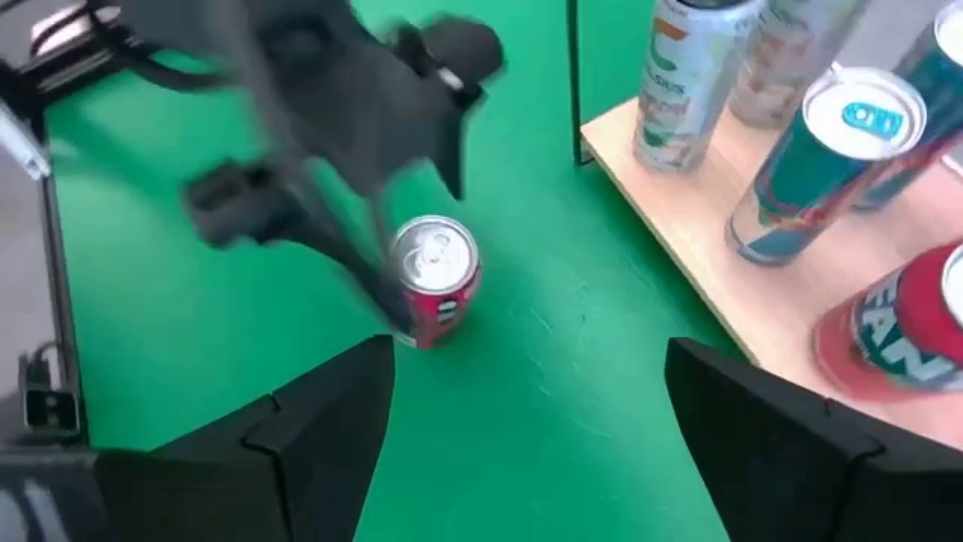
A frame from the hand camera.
Prompt: Is the gripper's left side, from the camera's view, the side facing the blue-silver can located at (930, 65)?
Response: No.

Prompt: After turning this image a quarter turn counterclockwise, is the red cola can located at (437, 261) above or below the blue-silver can located at (930, 65)?
Response: Below.

